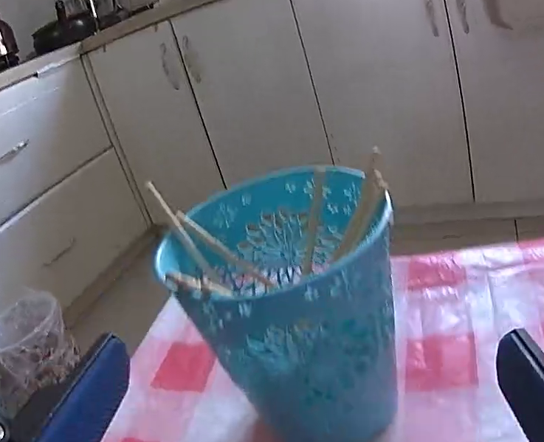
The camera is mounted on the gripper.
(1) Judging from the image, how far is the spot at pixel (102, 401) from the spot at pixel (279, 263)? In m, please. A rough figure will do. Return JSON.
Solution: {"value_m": 0.22}
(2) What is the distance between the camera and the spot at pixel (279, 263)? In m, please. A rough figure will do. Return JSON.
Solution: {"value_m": 0.32}
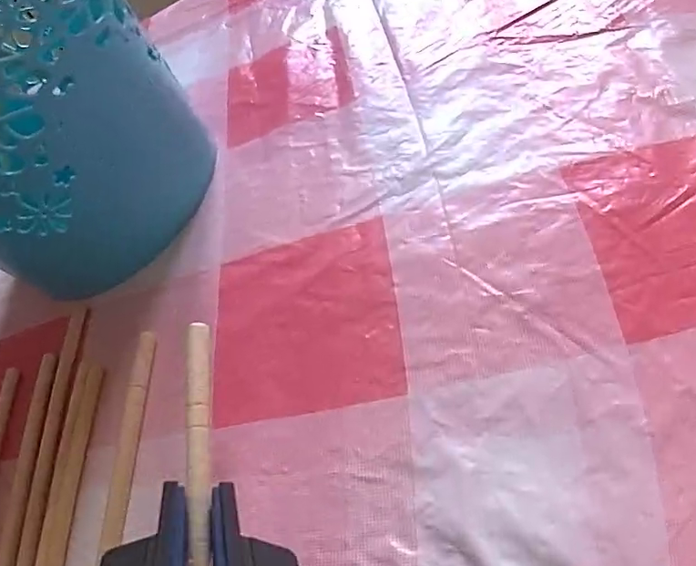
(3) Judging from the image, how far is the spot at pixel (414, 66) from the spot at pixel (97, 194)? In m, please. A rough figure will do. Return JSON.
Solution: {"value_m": 0.12}
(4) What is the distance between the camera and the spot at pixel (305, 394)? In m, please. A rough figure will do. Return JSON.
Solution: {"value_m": 0.14}
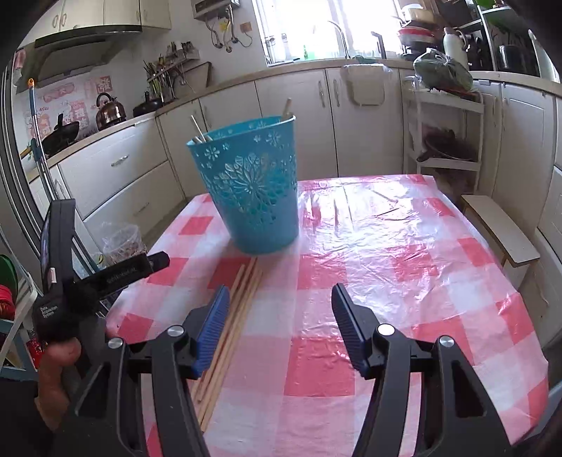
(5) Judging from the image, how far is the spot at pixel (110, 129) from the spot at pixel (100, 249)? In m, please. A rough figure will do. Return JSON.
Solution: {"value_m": 0.66}
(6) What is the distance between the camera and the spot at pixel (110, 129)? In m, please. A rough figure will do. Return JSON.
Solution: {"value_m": 0.82}
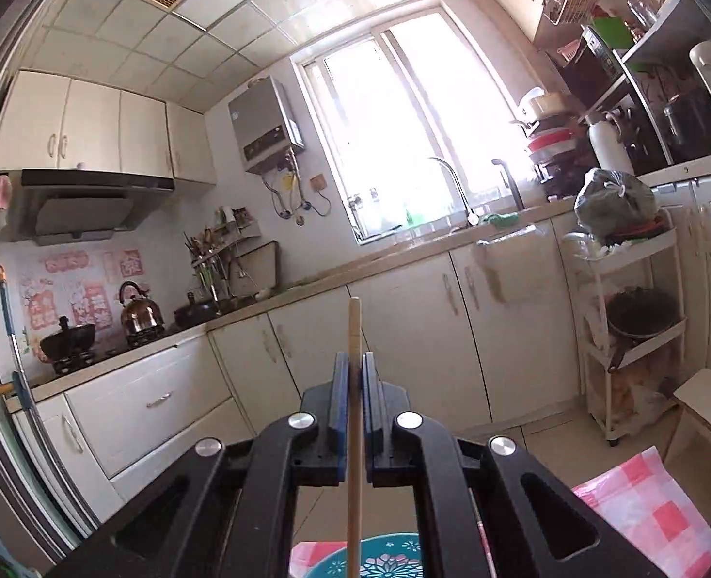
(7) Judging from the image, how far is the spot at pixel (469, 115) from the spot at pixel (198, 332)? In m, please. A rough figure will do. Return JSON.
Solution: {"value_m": 1.79}
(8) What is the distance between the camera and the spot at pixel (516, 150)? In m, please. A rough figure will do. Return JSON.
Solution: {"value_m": 1.29}
